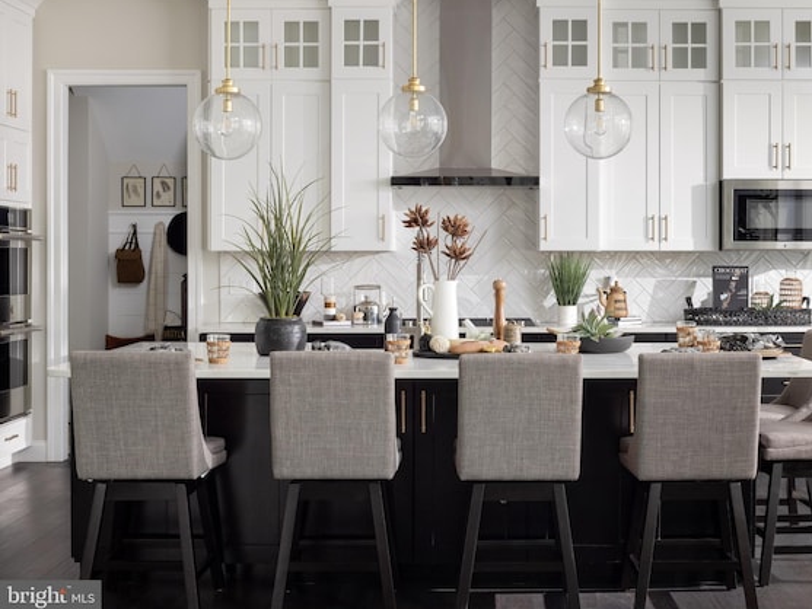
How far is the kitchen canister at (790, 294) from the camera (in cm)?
610.5
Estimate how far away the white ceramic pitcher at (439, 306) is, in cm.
389.5
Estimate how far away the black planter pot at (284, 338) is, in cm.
378.1
